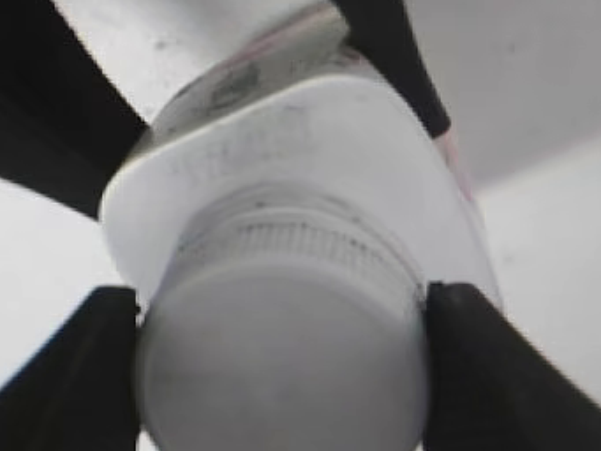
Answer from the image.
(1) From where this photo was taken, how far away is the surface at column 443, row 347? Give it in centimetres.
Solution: around 11 cm
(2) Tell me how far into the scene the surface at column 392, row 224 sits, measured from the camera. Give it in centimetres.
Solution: around 12 cm
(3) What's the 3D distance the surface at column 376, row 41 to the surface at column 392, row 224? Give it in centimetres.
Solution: around 4 cm
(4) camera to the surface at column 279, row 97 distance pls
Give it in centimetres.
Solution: around 13 cm
